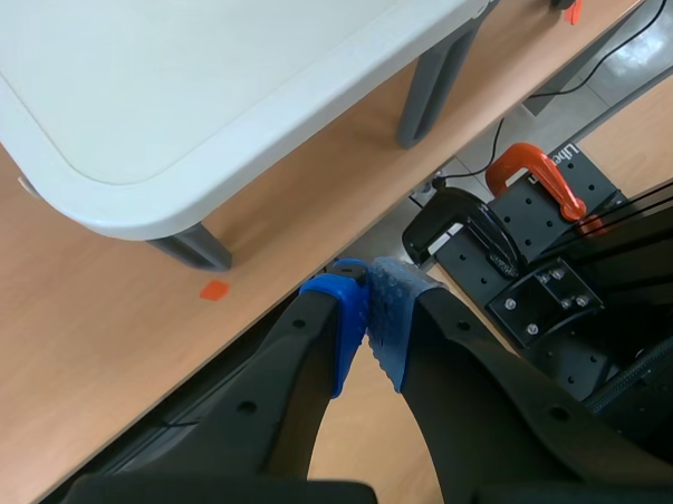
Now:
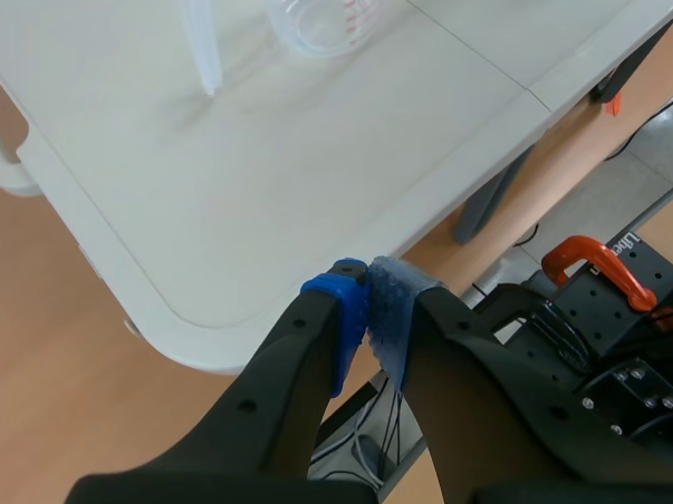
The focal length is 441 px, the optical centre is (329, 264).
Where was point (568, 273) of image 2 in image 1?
[508, 183]
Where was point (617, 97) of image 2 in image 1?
[577, 4]
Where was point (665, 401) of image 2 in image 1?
[579, 300]
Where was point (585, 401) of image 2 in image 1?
[508, 302]
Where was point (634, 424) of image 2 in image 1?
[550, 322]
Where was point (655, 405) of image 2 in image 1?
[570, 305]
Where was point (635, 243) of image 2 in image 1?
[574, 154]
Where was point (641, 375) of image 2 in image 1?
[560, 275]
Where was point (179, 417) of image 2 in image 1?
[109, 312]
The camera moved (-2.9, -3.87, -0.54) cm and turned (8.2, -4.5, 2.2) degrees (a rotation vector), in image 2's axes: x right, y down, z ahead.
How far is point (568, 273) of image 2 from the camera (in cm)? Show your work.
Same point in image 1: (508, 183)
Lens distortion: small
Without the rotation = (508, 183) rotated by (-8.2, 4.5, -2.2) degrees = (544, 238)
Disparity in y = 238 - 273 = -35 px
Pixels from centre = 238 - 264 = -26 px
Depth = (focal length * move down - pixels from centre * move ahead) / disparity = (441 * (-3.87) - (-26) * (-0.54)) / (-35) = (-1706.67 - 14.04) / (-35) = -1720.71 / (-35) = 49.2 cm
